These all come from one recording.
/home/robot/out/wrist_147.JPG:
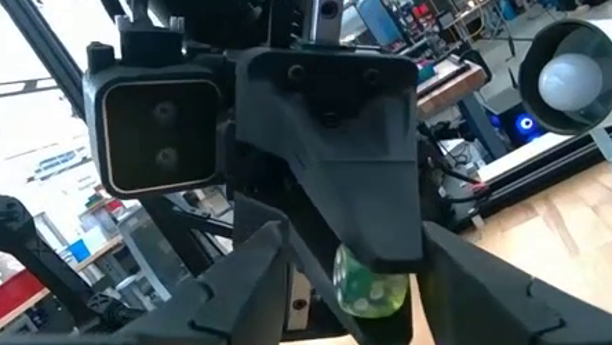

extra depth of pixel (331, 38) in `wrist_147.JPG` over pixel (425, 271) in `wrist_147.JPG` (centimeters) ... 4.9
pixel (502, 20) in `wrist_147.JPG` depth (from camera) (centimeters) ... 451.6
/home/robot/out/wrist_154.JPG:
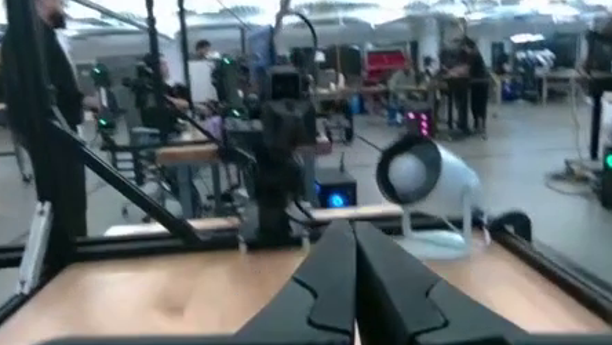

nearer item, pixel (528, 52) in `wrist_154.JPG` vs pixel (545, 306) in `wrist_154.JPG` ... pixel (545, 306) in `wrist_154.JPG`
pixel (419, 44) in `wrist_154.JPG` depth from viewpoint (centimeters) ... 483.3
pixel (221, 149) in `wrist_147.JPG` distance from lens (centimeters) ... 16.5
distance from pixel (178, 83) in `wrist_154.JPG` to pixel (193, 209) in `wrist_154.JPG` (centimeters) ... 85.7
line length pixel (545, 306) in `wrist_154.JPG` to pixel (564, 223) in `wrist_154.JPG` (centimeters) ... 284.9
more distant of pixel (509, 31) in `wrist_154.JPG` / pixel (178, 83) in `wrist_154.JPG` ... pixel (509, 31) in `wrist_154.JPG`
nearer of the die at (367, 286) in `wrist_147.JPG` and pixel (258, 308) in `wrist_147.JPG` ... pixel (258, 308) in `wrist_147.JPG`
